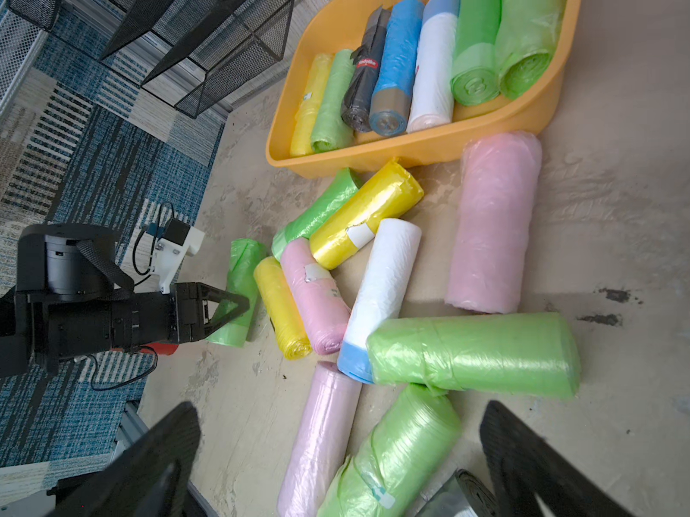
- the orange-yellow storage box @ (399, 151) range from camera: 27.9 centimeters
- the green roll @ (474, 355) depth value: 20.3 centimeters
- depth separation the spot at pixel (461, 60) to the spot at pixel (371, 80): 8.4 centimeters
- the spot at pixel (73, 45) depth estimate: 58.1 centimeters
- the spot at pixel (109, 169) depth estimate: 63.1 centimeters
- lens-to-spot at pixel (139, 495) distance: 6.9 centimeters
